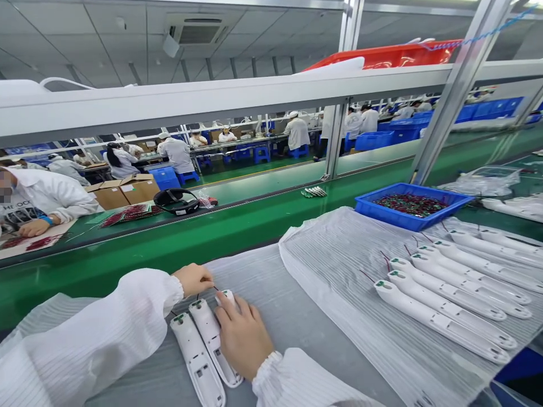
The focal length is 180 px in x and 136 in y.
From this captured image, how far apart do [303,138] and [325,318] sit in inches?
183.22

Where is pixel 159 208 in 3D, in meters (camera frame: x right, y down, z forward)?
(-0.544, 0.030, 0.773)

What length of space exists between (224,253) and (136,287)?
289 mm

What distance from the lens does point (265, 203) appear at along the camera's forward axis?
0.787 m

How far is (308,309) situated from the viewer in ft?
1.162

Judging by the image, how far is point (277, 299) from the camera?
366mm

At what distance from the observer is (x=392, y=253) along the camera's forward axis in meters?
0.493

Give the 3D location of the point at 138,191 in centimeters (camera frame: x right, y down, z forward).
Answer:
(-133.6, -16.9, 154.2)

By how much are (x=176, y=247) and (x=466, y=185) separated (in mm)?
1074

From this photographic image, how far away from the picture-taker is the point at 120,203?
1.466m

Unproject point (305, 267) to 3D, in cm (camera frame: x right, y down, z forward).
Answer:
(7.2, 19.6, 44.6)

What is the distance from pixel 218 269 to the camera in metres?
0.420

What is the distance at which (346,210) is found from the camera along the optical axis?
25.56 inches

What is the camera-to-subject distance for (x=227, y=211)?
0.739 meters

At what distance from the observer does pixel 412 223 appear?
1.847 ft

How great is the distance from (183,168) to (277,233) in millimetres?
3183
